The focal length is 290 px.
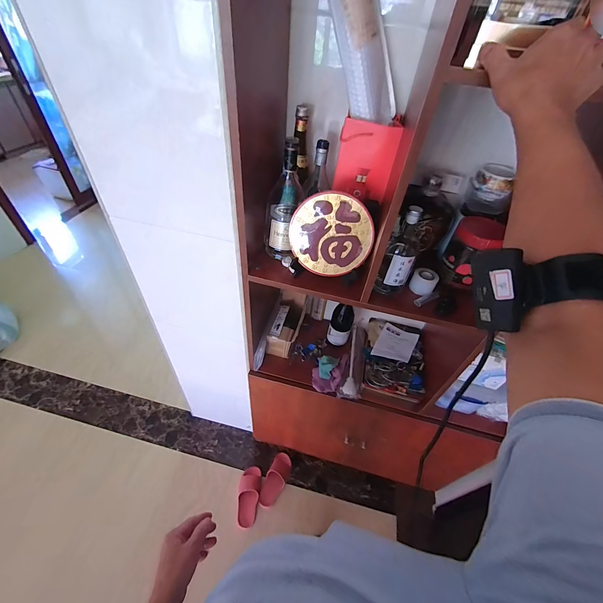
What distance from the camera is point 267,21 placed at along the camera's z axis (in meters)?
0.51

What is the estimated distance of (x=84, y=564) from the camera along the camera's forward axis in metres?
1.23

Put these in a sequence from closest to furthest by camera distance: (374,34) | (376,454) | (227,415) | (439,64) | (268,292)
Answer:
(439,64) → (374,34) → (268,292) → (376,454) → (227,415)

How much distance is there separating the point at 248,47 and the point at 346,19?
0.20 metres

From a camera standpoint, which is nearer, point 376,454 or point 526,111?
point 526,111

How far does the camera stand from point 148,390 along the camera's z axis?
1.67 metres

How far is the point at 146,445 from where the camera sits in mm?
1446

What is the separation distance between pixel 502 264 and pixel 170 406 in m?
1.70

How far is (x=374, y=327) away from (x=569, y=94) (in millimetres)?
860

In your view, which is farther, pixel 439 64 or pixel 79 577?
pixel 79 577

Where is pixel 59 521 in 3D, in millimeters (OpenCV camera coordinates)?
(-1104, 1001, 1304)

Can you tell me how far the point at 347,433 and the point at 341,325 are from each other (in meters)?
0.47

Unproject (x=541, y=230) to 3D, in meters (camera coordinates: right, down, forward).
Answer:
(0.206, -0.061, 0.245)

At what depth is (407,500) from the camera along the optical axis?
1.30m

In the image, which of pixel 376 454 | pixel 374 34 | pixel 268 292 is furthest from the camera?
pixel 376 454

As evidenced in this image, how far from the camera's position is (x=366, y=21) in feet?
1.73

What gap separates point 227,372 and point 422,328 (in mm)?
1102

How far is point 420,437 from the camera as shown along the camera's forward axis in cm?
102.9

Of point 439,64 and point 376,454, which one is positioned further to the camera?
point 376,454

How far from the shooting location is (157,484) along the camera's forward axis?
4.497 feet

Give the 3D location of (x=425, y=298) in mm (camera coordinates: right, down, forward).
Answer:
(290, -6, 669)

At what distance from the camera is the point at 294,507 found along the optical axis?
1249mm

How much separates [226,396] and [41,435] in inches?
36.05
